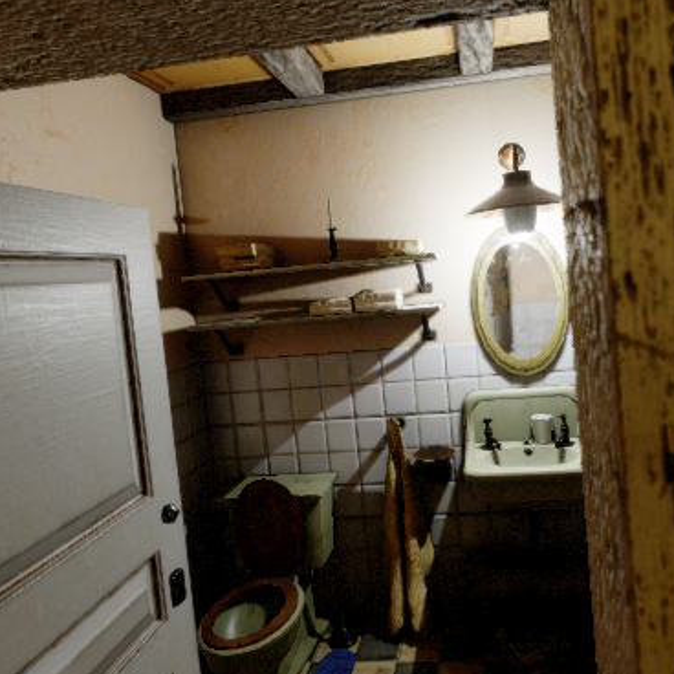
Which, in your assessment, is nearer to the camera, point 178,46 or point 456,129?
point 178,46

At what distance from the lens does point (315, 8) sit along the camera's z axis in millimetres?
558

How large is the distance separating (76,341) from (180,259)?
1863 millimetres

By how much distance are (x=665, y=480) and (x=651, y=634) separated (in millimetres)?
116

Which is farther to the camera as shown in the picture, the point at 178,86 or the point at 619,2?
the point at 178,86

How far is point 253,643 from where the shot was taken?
2.58 m

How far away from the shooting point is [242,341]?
336cm

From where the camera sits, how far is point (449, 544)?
320cm

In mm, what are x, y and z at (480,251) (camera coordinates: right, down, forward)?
(761, -451, 2976)

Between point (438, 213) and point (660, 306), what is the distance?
8.90 feet

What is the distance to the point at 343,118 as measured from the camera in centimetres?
307

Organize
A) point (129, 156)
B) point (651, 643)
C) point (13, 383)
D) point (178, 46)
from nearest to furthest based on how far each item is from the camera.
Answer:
point (651, 643) < point (178, 46) < point (13, 383) < point (129, 156)

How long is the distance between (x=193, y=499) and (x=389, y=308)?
1482 millimetres

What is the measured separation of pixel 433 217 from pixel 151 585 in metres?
2.09

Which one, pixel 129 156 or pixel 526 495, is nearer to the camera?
pixel 526 495

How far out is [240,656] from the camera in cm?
254

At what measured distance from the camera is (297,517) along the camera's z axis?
3031mm

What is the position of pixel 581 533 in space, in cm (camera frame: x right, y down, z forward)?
(130, 103, 302)

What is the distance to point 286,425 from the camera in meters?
3.35

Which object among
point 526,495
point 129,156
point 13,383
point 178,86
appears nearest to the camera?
point 13,383

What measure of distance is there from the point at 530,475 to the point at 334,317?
3.78 ft

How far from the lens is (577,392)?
61 cm

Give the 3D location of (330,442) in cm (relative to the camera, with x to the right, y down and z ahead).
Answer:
(-2, 57, 330)
